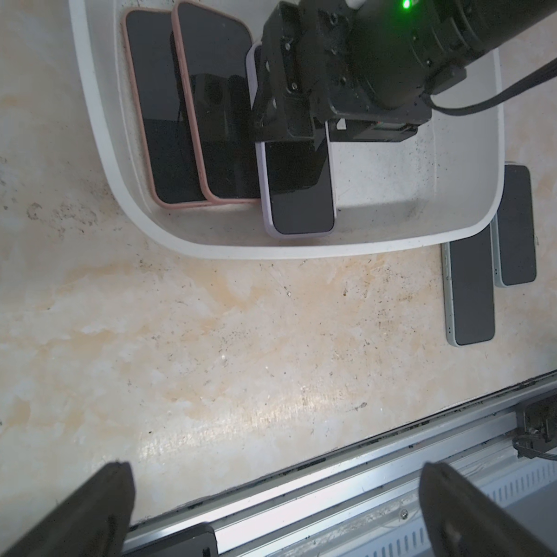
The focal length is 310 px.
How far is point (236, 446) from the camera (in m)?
0.287
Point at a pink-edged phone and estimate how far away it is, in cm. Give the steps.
Position in the image: (171, 165)
Opposite edges: (138, 113), (185, 103)
Size in pixels = √((185 - 138)² + (113 - 103)²) = 48 px
Actual size ≈ 3.9 cm
Distance from the camera = focal length · actual size / size in pixels = 310 · 3.9 / 48 = 25.2 cm
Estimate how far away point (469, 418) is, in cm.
38.2
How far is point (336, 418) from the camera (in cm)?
32.3
